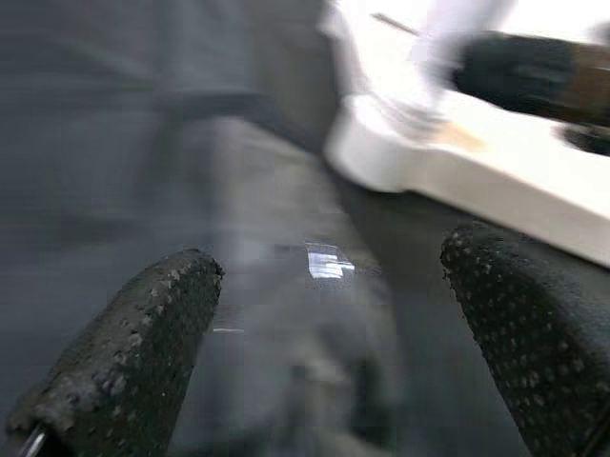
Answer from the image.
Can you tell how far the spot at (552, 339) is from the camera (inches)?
2.5 inches

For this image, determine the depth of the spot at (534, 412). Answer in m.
0.067 meters

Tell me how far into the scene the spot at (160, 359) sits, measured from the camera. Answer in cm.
6.8 centimeters

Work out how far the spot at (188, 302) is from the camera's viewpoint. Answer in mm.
81 millimeters

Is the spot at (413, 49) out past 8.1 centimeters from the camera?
Yes

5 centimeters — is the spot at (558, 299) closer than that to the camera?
No

